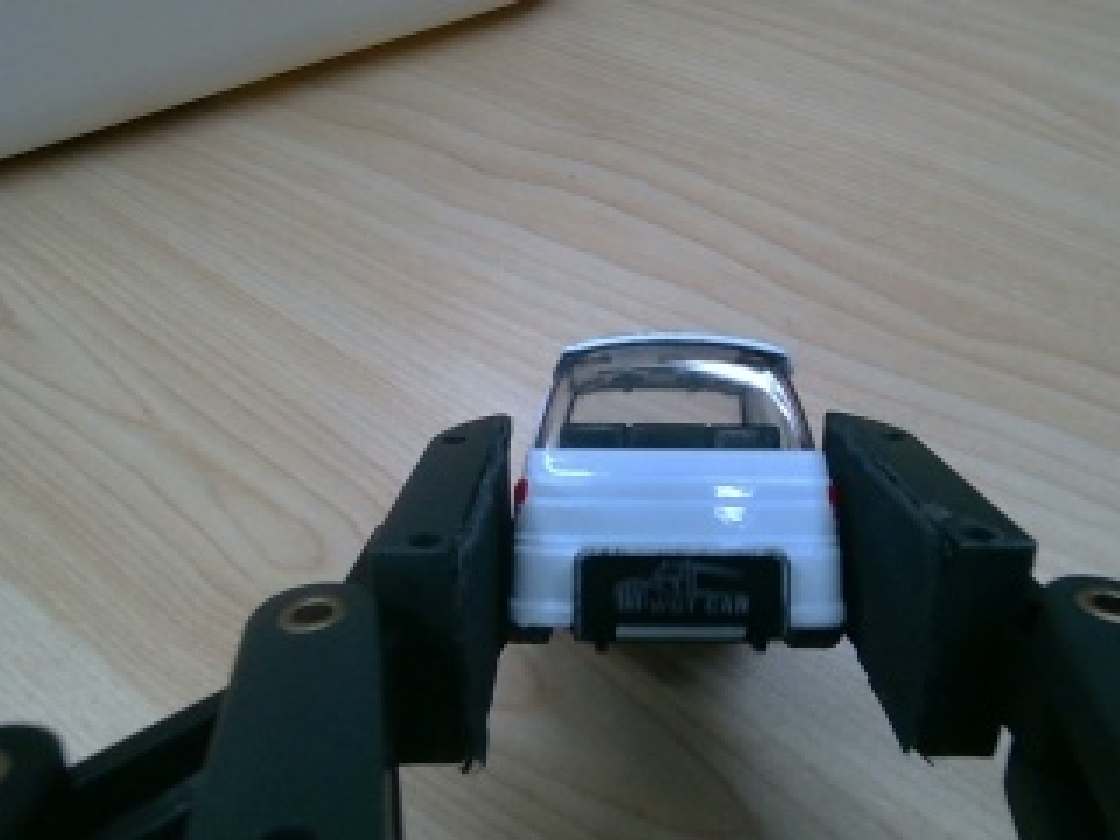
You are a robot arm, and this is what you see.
How broad is the small white toy car? Reply in plain English.

Just about 37 mm.

How far is the small white toy car from where the picture was taken? Reply in plain English.

Estimated at 83 mm.

